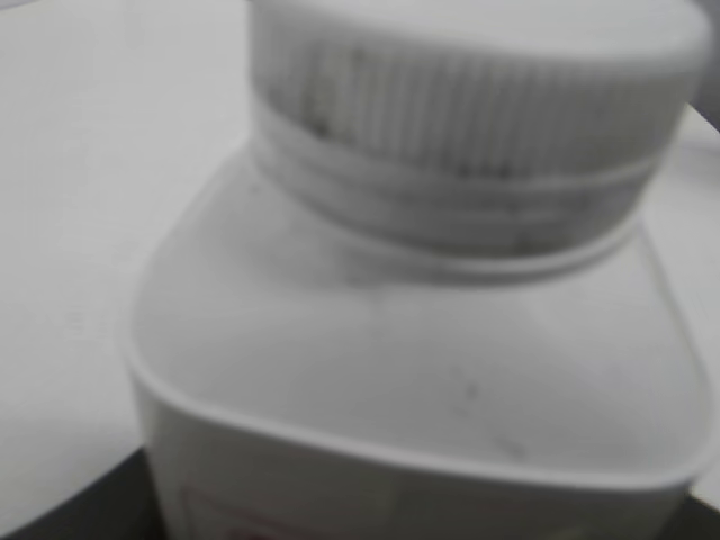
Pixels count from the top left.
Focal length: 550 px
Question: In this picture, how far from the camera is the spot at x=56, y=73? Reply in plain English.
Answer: About 13.3 in from the camera.

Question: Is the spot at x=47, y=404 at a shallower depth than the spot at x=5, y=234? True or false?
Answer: True.

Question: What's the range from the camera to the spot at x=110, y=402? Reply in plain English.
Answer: Roughly 5.9 in.

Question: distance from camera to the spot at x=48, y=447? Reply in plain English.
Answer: Approximately 5.3 in.

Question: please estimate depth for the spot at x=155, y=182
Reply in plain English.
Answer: Roughly 9.7 in.

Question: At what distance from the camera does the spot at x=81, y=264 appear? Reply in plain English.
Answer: The spot at x=81, y=264 sits about 7.7 in away.

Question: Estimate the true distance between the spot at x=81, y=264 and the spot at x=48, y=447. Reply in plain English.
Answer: ~3.0 in

